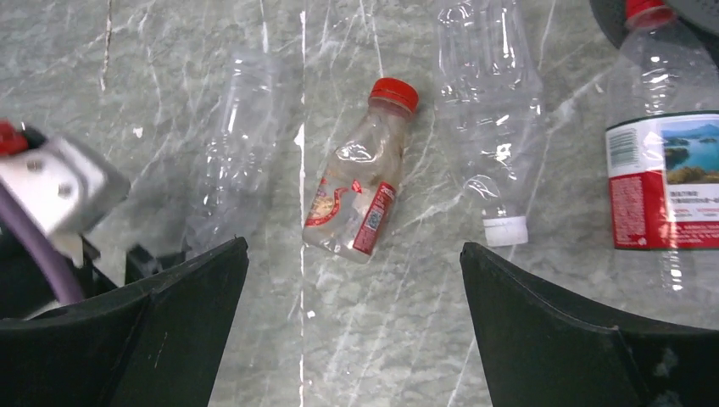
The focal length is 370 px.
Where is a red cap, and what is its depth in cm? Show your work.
Location: (390, 89)
Endpoints: (374, 84), (418, 101)
Size in the image = √((418 − 374)² + (101 − 84)²) = 47 px
Real size ≈ 3.8 cm
Depth = focal length × real size ÷ size in the image = 370 × 3.8 ÷ 47 = 29.9 cm
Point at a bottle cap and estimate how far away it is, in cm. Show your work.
Location: (505, 229)
Endpoints: (485, 233), (526, 229)
Size in the image = √((526 − 485)² + (233 − 229)²) = 41 px
Real size ≈ 3.0 cm
Depth = focal length × real size ÷ size in the image = 370 × 3.0 ÷ 41 = 27.1 cm
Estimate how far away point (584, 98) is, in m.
0.306
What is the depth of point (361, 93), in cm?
34.0
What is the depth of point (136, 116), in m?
0.381
